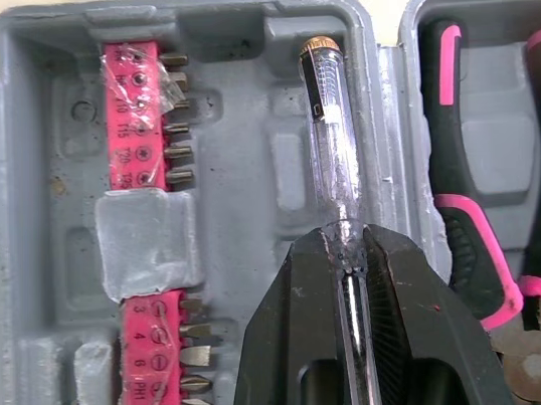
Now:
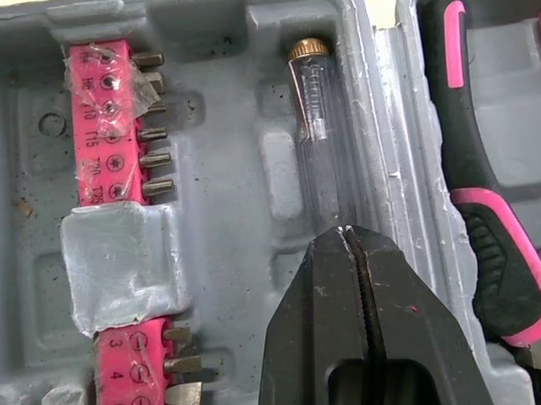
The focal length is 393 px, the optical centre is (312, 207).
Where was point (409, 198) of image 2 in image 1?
[399, 200]
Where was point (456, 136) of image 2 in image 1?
[443, 148]
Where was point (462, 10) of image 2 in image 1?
[458, 34]
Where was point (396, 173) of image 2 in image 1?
[389, 178]
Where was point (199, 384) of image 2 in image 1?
[208, 347]
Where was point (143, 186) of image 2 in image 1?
[166, 174]
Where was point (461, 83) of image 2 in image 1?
[451, 102]
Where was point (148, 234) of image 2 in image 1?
[169, 217]
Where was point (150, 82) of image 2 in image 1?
[176, 82]
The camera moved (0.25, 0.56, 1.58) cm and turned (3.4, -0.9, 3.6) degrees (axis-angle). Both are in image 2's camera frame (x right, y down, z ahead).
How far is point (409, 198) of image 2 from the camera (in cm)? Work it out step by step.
Match in image 1: (399, 200)
Lens distortion: small
Without the rotation = (399, 200) rotated by (-3.4, 0.9, -3.6) degrees = (406, 218)
Shift in y = 218 - 198 = 20 px
Pixels from centre = 218 - 207 = 11 px
Depth = (focal length × move down - pixels from centre × move ahead) / shift = (393 × 0.56 - 11 × 1.58) / 20 = (220.08 - 17.38) / 20 = 202.7 / 20 = 10.1 cm
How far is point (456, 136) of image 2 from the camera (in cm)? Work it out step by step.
Match in image 1: (443, 148)
Lens distortion: small
Without the rotation = (443, 148) rotated by (-3.4, 0.9, -3.6) degrees = (446, 163)
Shift in y = 163 - 136 = 27 px
Pixels from centre = 163 - 207 = -44 px
Depth = (focal length × move down - pixels from centre × move ahead) / shift = (393 × 0.56 - (-44) × 1.58) / 27 = (220.08 - (-69.52)) / 27 = 289.6 / 27 = 10.7 cm
